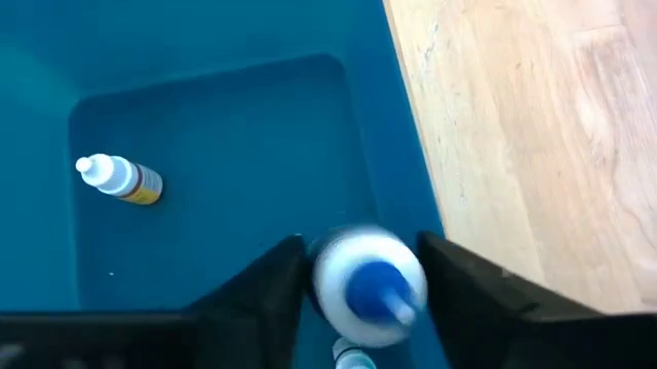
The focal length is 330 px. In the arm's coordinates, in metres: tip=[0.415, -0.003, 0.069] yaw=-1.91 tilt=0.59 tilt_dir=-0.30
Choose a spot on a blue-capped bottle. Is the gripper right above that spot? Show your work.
Blue-capped bottle: pixel (369, 285)
Going straight down, the gripper lands at: (361, 242)
Gap right in the image ≈ -0.001 m
Gap up in the image ≈ -0.012 m
Image right, in the arm's axes = (cos(yaw), sin(yaw)) = (cos(-1.91), sin(-1.91)) = (-0.333, -0.943)
Image up, in the arm's axes = (-sin(yaw), cos(yaw)) = (0.943, -0.333)
Move = gap right * image right + gap up * image up = -0.001 * (-0.333, -0.943) + (-0.012) * (0.943, -0.333) = (-0.011, 0.005) m
Goal = tip + move = (0.415, -0.003) + (-0.011, 0.005) = (0.404, 0.002) m
Distance to move = sqrt((-0.011)^2 + 0.005^2) = 0.012 m
Lined up (within 0.02 m)? 0.012 < 0.02, so yes
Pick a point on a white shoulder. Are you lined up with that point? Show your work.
White shoulder: pixel (334, 269)
Going straight down, the gripper lands at: (361, 242)
Gap right in the image ≈ -0.009 m
Gap up in the image ≈ -0.008 m
Image right, in the arm's axes = (cos(yaw), sin(yaw)) = (cos(-1.91), sin(-1.91)) = (-0.333, -0.943)
Image up, in the arm's axes = (-sin(yaw), cos(yaw)) = (0.943, -0.333)
Move = gap right * image right + gap up * image up = -0.009 * (-0.333, -0.943) + (-0.008) * (0.943, -0.333) = (-0.005, 0.011) m
Goal = tip + move = (0.415, -0.003) + (-0.005, 0.011) = (0.410, 0.008) m
Distance to move = sqrt((-0.005)^2 + 0.011^2) = 0.012 m
Lined up (within 0.02 m)? 0.012 < 0.02, so yes
